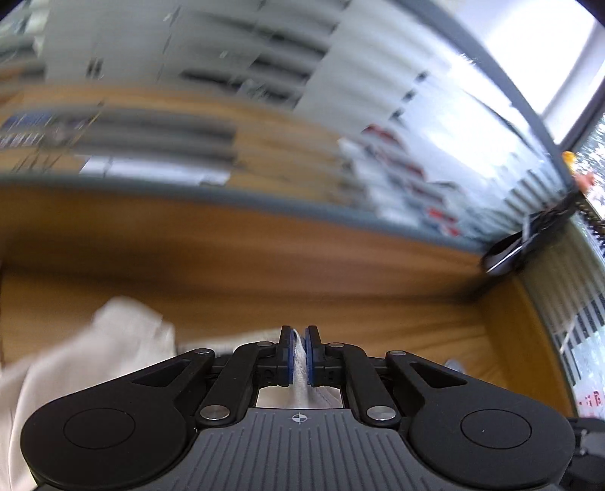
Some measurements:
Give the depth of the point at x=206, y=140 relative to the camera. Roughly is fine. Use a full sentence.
Relative to the camera, the point at x=206, y=140 sits at a depth of 17 centimetres.

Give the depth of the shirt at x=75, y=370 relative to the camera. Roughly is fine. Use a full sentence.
Relative to the camera, the shirt at x=75, y=370 sits at a depth of 16 centimetres.

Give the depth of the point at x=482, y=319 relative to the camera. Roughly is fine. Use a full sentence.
Relative to the camera, the point at x=482, y=319 sits at a depth of 46 centimetres.

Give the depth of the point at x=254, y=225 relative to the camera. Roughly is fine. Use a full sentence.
Relative to the camera, the point at x=254, y=225 sits at a depth of 23 centimetres.

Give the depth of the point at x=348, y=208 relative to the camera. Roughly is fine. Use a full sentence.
Relative to the camera, the point at x=348, y=208 sits at a depth of 25 centimetres.

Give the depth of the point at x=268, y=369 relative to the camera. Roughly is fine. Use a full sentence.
Relative to the camera, the point at x=268, y=369 sits at a depth of 8 centimetres.

